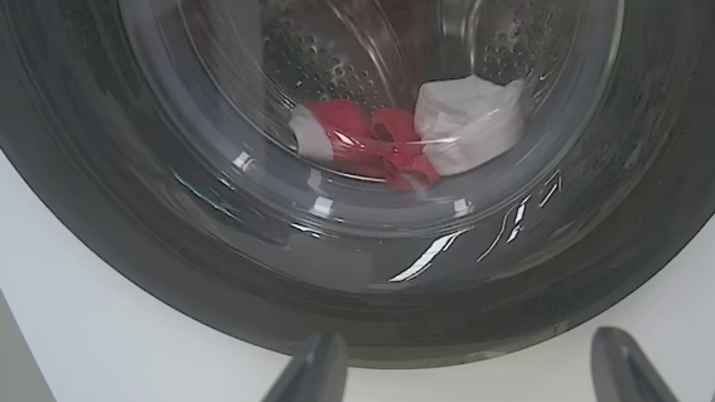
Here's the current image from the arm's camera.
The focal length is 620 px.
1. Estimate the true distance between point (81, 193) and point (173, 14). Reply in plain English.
Point (81, 193) and point (173, 14) are 0.129 m apart.
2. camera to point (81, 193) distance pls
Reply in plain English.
Point (81, 193) has a depth from the camera of 0.420 m.
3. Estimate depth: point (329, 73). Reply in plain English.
The distance from the camera to point (329, 73) is 0.512 m.
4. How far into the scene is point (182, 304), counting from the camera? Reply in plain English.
The distance from the camera to point (182, 304) comes out to 0.448 m.
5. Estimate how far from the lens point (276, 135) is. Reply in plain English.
Looking through the camera, point (276, 135) is about 0.492 m away.
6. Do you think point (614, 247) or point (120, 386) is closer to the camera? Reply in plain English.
In this photo, of point (614, 247) and point (120, 386), the one closer to the camera is point (614, 247).
